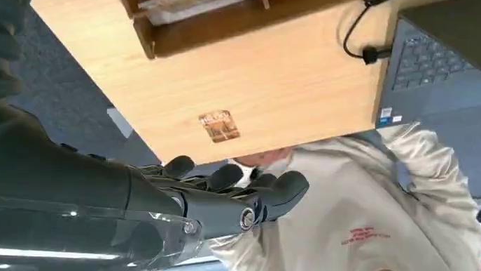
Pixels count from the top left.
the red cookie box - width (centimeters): red cookie box not found
